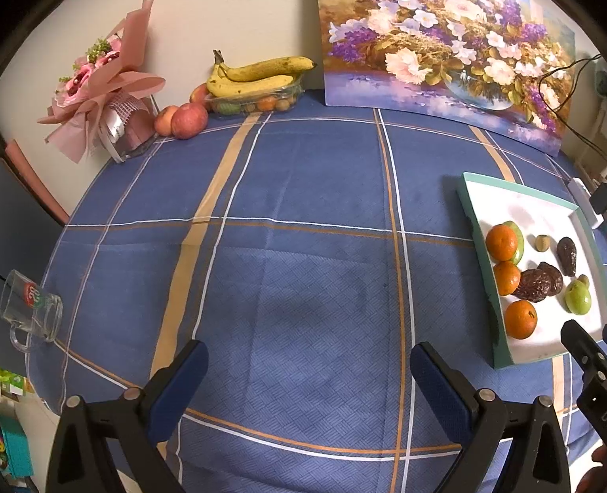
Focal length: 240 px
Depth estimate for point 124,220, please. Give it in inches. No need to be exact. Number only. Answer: 12
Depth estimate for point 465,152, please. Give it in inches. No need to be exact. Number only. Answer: 12
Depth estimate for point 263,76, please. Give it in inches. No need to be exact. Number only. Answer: 15
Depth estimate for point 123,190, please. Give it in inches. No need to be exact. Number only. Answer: 14
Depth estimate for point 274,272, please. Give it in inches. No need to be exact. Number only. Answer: 9
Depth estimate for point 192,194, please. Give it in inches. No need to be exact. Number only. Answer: 12
